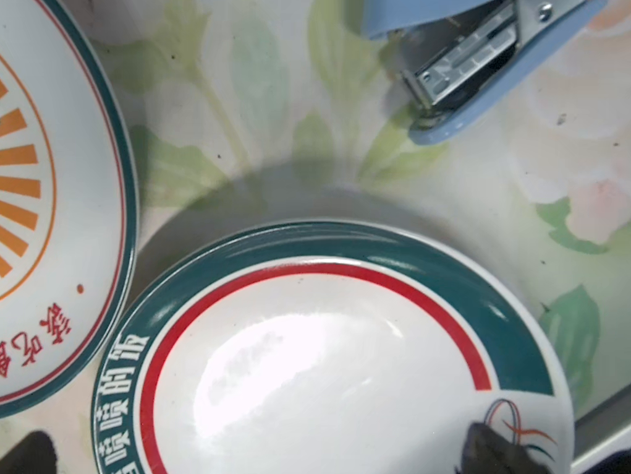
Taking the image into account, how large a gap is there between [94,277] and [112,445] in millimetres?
70

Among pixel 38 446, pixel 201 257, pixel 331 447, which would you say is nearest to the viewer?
pixel 38 446

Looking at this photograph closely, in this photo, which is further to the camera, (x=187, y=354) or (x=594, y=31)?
(x=187, y=354)

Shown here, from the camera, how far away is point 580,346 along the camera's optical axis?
18.1cm

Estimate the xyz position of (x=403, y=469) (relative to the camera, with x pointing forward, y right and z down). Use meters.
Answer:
(0.192, 0.035, 0.092)

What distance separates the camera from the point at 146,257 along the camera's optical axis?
0.160 m

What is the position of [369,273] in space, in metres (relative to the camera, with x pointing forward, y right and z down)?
(0.155, 0.018, 0.012)

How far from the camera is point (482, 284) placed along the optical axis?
0.508 feet

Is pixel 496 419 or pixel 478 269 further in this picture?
pixel 496 419

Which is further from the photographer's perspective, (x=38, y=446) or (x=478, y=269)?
(x=478, y=269)

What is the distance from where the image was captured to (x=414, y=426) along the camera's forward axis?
18.7 cm

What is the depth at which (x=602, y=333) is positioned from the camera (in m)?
0.180

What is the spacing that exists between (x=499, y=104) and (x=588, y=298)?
0.077m

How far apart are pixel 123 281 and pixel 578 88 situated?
0.167m

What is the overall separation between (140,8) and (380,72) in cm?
8.4

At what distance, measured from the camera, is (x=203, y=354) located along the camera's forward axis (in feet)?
0.549

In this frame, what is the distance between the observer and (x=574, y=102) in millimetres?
152

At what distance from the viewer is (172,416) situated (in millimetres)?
176

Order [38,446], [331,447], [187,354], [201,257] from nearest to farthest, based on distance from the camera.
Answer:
[38,446]
[201,257]
[187,354]
[331,447]

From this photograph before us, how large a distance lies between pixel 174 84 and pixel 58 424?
0.155 meters

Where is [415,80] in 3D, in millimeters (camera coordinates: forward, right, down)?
(131, 29, -45)

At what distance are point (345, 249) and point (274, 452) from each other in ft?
0.323

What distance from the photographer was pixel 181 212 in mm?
154
